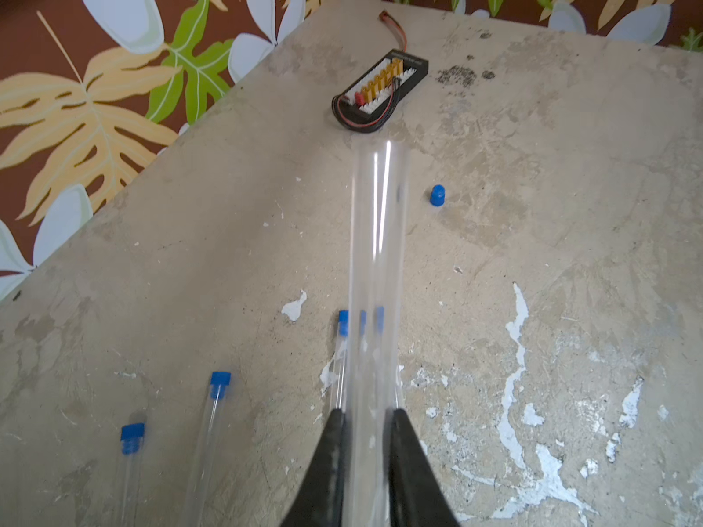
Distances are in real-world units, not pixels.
Please determine how far apart point <20, 135> and point <469, 222> are. 50.3 cm.
Determine whether point <469, 222> is positioned farther from the camera than point <228, 104>. No.
Depth of point <230, 258> from the viewer? 34.5 cm.
Answer this for the image: point <199, 18> closer to the camera than point <20, 135>? No.
I'm wondering how far point <228, 104> is from point <612, 347>. 57.0 cm.
Need to know the nearer one: point <612, 347> or point <208, 221>. Point <612, 347>.
How far apart are point <199, 18> and point <208, 221> in real space, point to point? 29.9 cm.
